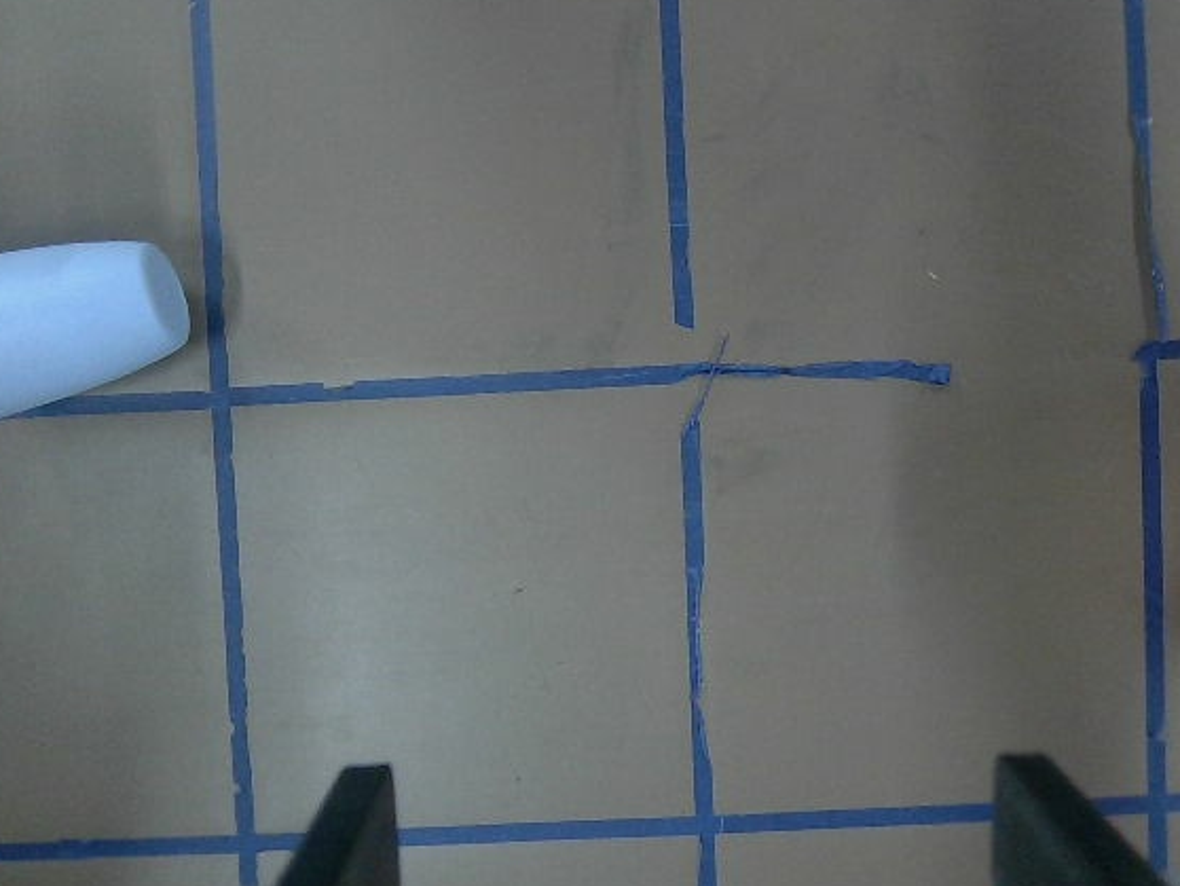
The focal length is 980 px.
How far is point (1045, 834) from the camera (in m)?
0.13
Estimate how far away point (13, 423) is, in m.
0.51
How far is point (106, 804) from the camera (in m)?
0.53
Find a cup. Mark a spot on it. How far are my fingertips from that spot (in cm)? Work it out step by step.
Where the fingertips would meet: at (688, 781), depth ≈ 16.0 cm
Cup: at (53, 330), depth ≈ 45.1 cm
Ahead = object depth - fingertip depth = 45.1 - 16.0 = 29.1 cm
Right of the fingertips ≈ -27.0 cm
Down from the fingertips ≈ -10.3 cm
Straight-line distance = sqrt(ahead^2 + right^2 + down^2) = sqrt(29.1^2 + (-27.0)^2 + (-10.3)^2) = 41.0 cm
